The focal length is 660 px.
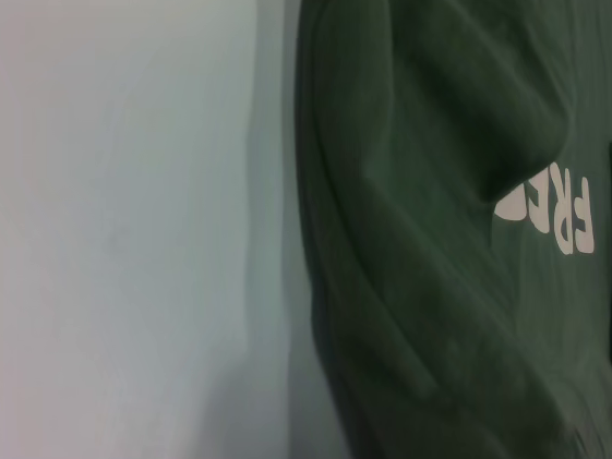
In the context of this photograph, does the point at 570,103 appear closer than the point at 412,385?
No

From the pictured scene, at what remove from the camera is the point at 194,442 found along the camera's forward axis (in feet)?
0.48

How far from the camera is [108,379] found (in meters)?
0.13

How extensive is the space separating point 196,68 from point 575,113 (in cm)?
30.0

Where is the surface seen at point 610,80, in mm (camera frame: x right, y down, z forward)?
(210, -103, 467)

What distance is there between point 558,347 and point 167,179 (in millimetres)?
252

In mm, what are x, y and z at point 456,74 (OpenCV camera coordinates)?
(51, -52, 227)

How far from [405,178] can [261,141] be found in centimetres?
6.5

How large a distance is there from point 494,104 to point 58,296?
0.17 metres

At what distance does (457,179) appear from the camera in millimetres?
243

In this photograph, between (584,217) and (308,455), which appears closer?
(308,455)

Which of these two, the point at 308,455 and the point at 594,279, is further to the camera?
the point at 594,279

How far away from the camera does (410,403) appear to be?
0.19 metres

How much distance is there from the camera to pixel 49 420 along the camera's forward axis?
12.1cm

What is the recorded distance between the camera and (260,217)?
0.565 feet

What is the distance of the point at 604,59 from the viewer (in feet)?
1.50

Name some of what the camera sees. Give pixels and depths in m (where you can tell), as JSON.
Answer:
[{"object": "plain white bench", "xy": [108, 231], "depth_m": 0.135}, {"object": "shirt", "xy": [445, 252]}]

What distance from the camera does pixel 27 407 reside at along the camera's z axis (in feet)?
0.39
